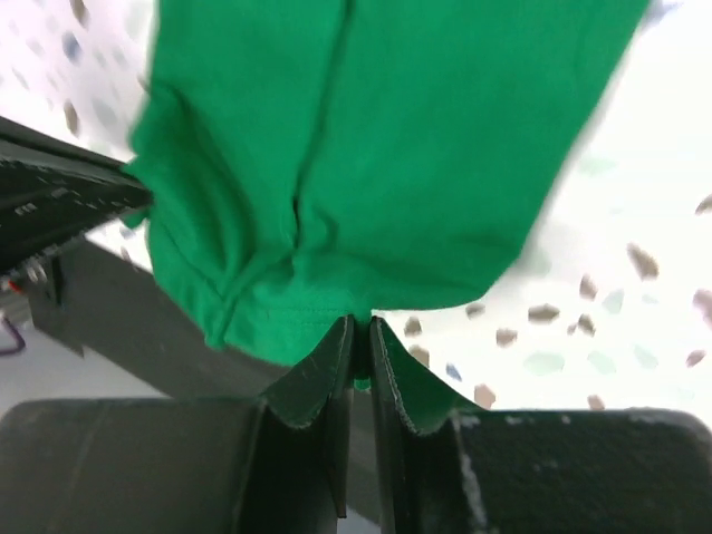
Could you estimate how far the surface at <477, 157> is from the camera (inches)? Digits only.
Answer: 7.3
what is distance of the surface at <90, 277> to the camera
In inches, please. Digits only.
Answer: 13.9
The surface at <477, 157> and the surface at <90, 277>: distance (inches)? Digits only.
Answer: 12.5
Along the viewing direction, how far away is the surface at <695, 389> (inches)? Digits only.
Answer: 7.4
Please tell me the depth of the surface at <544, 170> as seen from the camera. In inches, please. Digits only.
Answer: 7.1
